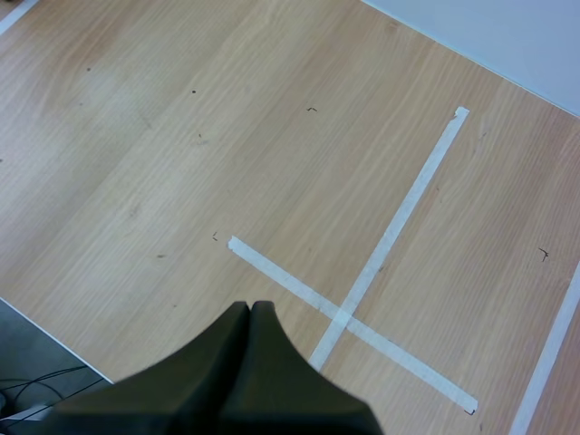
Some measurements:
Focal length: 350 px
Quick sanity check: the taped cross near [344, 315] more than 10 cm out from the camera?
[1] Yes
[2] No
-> [1]
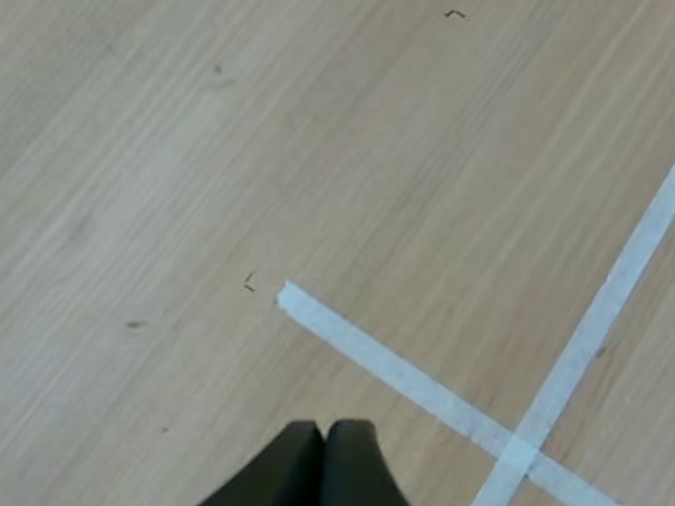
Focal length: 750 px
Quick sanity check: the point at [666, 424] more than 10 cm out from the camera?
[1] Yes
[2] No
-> [1]
